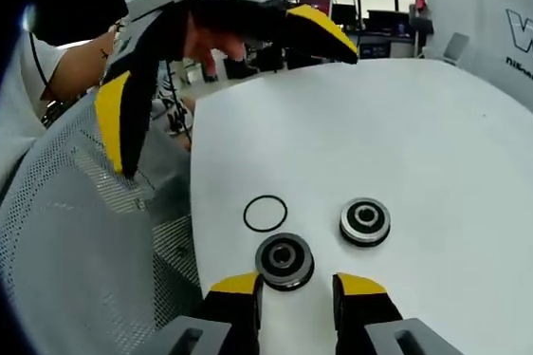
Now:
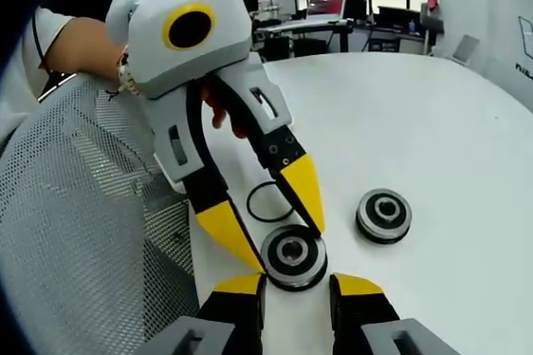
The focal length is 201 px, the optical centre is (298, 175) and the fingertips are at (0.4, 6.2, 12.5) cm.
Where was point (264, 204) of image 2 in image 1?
[258, 216]
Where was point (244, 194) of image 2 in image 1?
[241, 207]
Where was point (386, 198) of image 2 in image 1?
[365, 206]
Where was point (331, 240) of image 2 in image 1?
[318, 245]
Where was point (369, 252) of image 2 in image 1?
[353, 254]
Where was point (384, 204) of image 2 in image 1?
[363, 211]
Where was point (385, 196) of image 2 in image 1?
[364, 204]
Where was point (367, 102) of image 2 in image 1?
[354, 112]
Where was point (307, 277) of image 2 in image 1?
[297, 278]
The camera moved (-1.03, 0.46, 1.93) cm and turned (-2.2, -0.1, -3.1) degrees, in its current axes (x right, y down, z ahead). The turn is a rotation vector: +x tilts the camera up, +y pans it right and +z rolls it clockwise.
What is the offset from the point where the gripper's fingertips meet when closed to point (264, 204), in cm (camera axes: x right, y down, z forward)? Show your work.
Same point in image 1: (258, 216)
Lens distortion: small
With the camera's turn undone = (258, 216) rotated by (2.2, 0.1, 3.1) degrees = (257, 206)
Disparity in x = 257 - 264 = -7 px, too small to triangulate
Depth ~ 16.9 cm
Right of the camera = (x - centre x) * depth / focal length = (264 - 298) * 16.9 / 201 = -2.9 cm
Down from the camera = (y - centre y) * depth / focal length = (204 - 175) * 16.9 / 201 = 2.4 cm
From the fingertips = (right, down, depth) - fingertips = (-2.9, 2.4, 16.9) - (0.4, 6.2, 12.5) = (-3.3, -3.8, 4.4) cm
Between the fingers? no
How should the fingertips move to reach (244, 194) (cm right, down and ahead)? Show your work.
Same point in image 1: (241, 207)
Lens distortion: small
With the camera's turn undone = (241, 207) rotated by (2.2, 0.1, 3.1) degrees = (240, 196)
Disparity in x = 240 - 244 = -4 px, too small to triangulate
Depth ~ 17.9 cm
Right of the camera ~ -5.0 cm
Down from the camera ~ 1.7 cm
From the fingertips = (right, down, depth) - fingertips = (-5.0, 1.7, 17.9) - (0.4, 6.2, 12.5) = (-5.4, -4.5, 5.4) cm
Between the fingers? no
